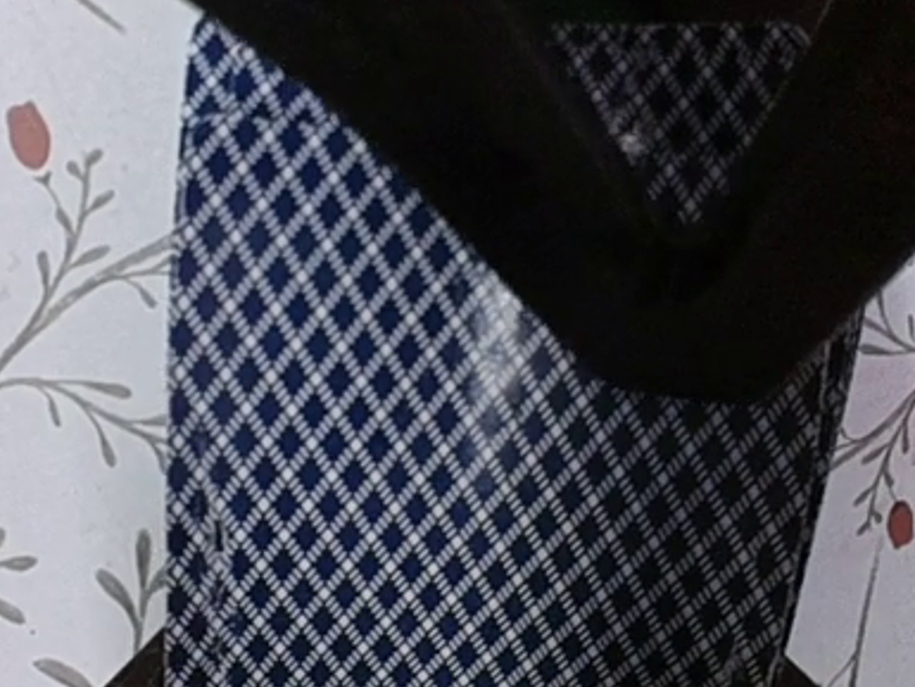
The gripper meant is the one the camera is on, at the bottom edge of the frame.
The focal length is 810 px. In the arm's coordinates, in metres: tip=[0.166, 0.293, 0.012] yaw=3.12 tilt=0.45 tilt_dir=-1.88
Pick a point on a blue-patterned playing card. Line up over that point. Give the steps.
Blue-patterned playing card: at (488, 581)
Going straight down, the gripper lands at: (452, 657)
Gap right in the picture ~ 0.001 m
Gap up in the picture ~ 0.022 m
Picture right, in the arm's axes = (cos(yaw), sin(yaw)) = (cos(3.12), sin(3.12)) = (-1.000, 0.022)
Picture up, in the arm's axes = (-sin(yaw), cos(yaw)) = (-0.022, -1.000)
Move = gap right * picture right + gap up * picture up = 0.001 * (-1.000, 0.022) + 0.022 * (-0.022, -1.000) = (-0.001, -0.022) m
Goal = tip + move = (0.166, 0.293) + (-0.001, -0.022) = (0.165, 0.271) m
Distance to move = sqrt((-0.001)**2 + (-0.022)**2) = 0.022 m
Lined up to begin with (within 0.02 m)? 0.022 >= 0.02, so no
